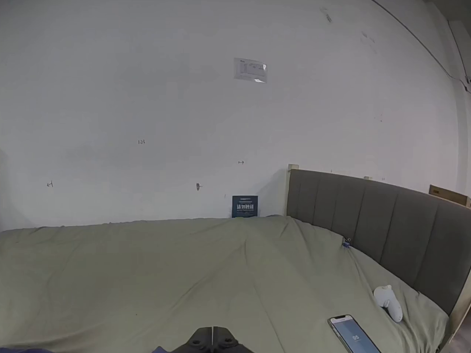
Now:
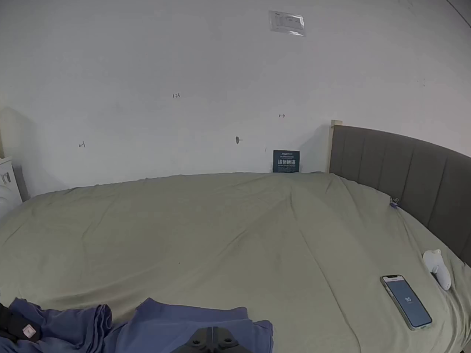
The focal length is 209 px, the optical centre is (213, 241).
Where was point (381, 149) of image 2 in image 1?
[334, 191]
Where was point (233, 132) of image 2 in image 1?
[194, 178]
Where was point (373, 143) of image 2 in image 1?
[326, 186]
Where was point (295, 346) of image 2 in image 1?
out of view
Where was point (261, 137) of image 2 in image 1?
[220, 183]
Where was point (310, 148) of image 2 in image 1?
[268, 192]
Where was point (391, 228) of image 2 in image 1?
[342, 268]
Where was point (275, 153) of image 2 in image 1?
[234, 198]
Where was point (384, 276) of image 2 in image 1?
[332, 318]
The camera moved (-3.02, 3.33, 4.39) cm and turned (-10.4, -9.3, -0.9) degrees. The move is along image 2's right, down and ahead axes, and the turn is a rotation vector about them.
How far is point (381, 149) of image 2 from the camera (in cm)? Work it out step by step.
In image 1: (334, 191)
Lens distortion: too large to triangulate
Estimated depth ≈ 64.8 cm
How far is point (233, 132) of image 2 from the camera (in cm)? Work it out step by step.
In image 1: (194, 178)
Lens distortion: too large to triangulate
Estimated depth ≈ 112.1 cm
